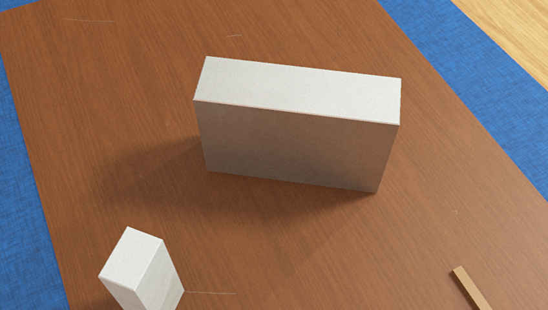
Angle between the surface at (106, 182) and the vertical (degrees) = 90
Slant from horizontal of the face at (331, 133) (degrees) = 90
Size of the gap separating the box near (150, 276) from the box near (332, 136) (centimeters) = 10.5
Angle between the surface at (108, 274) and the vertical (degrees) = 90
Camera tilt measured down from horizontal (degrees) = 57
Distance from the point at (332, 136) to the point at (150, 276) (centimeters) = 16.6
